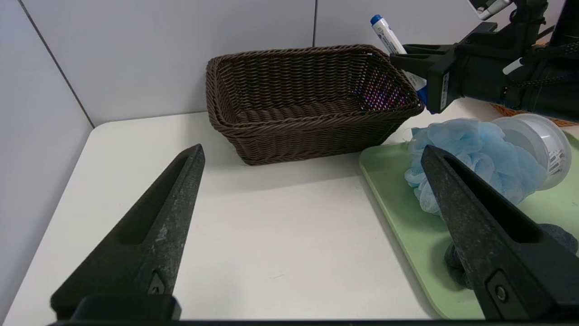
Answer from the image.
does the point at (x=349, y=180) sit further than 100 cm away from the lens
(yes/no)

no

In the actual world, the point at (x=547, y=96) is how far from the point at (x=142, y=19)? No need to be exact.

50 cm

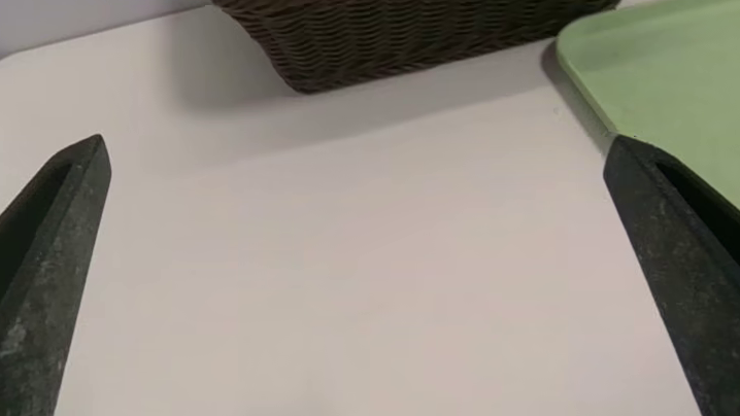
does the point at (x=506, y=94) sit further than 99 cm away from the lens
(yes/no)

no

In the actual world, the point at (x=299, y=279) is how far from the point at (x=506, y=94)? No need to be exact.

18 cm

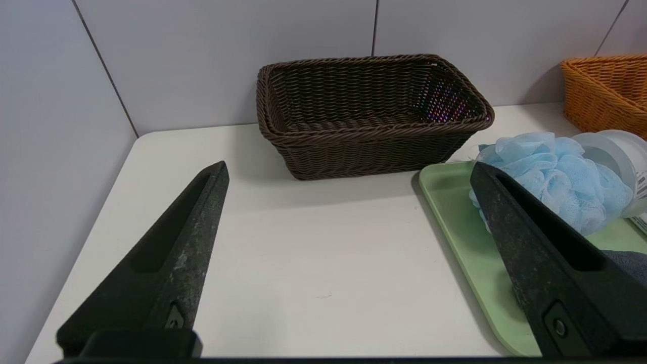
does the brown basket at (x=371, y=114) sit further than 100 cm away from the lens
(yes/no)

no

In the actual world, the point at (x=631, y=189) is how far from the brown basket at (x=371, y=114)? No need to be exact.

35 cm

